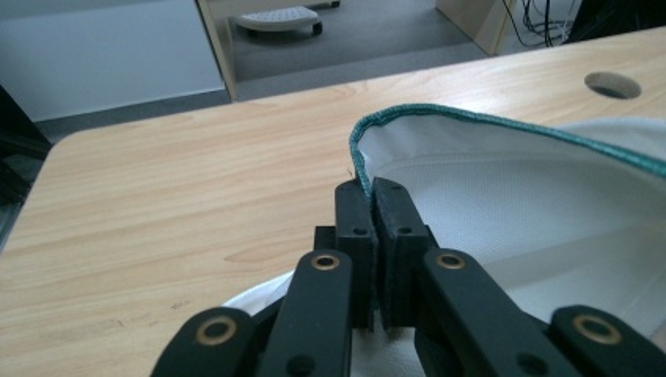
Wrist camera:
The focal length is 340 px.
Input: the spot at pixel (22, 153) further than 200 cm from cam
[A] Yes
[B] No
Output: B
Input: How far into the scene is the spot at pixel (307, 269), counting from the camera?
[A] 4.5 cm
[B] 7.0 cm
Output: B
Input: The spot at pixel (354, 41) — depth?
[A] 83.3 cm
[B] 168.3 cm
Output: B
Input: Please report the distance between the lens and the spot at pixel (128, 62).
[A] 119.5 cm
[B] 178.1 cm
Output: A
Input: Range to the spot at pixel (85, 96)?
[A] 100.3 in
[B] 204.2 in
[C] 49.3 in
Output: C
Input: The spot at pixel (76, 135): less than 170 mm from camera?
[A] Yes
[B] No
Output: B
